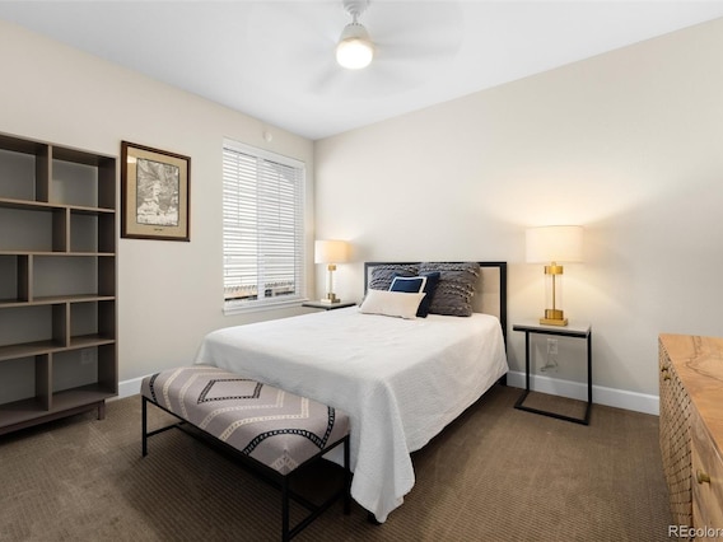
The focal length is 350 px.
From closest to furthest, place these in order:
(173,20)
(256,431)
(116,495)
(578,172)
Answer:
(256,431)
(116,495)
(173,20)
(578,172)

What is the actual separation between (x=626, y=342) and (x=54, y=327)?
4.27 m

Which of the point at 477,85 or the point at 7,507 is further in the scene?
the point at 477,85

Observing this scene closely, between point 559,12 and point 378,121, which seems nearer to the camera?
point 559,12

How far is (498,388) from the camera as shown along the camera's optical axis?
3218 mm

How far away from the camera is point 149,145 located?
3021 millimetres

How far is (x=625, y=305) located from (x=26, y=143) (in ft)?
14.2

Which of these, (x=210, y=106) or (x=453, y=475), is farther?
(x=210, y=106)

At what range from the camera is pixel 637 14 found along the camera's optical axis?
242 centimetres

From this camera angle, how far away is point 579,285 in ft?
9.76

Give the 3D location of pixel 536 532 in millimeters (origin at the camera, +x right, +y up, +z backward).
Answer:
(720, -1085, -1510)

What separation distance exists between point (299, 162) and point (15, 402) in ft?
11.7

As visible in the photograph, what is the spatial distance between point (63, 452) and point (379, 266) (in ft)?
9.77

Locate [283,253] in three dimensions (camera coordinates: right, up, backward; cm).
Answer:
(-99, 22, -438)

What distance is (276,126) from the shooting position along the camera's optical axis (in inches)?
164

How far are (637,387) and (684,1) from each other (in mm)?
2591

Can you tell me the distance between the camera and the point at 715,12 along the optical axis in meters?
2.43

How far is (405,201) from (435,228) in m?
0.47

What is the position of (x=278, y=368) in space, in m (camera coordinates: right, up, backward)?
(-0.46, -0.53, -1.91)

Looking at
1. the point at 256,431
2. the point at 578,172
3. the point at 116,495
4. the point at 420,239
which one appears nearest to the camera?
the point at 256,431

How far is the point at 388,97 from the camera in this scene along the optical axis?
11.3 ft

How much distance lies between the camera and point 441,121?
3625mm

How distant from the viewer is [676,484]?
4.49 ft
